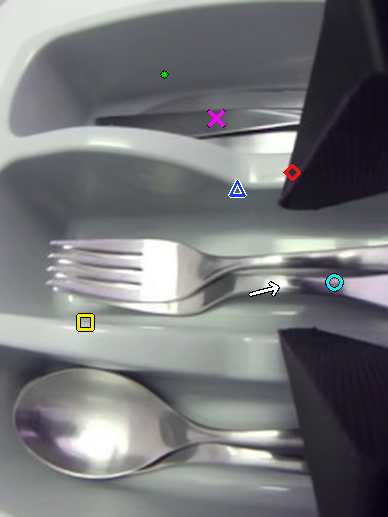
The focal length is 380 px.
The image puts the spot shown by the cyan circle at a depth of 129 mm.
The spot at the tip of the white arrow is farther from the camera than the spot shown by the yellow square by 28 mm.
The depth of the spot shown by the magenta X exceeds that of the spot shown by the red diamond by 59 mm.
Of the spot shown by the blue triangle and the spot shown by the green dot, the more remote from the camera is the spot shown by the green dot.
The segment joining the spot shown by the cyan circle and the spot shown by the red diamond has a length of 45 mm.
